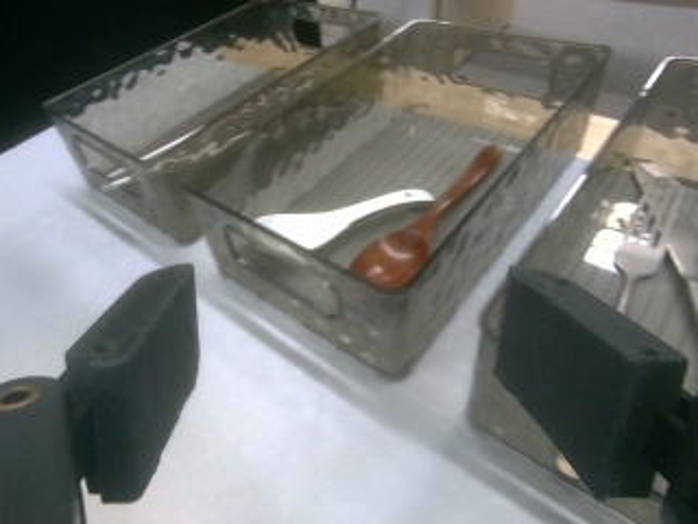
The distance between the lens and the reddish-brown wooden spoon @ (422, 232) is 12.3 inches.
Measured in 3D, the distance from pixel (195, 479) to the white ceramic spoon @ (332, 223) is 6.9 inches.
Pixel (195, 479) is at a depth of 9.0 inches.
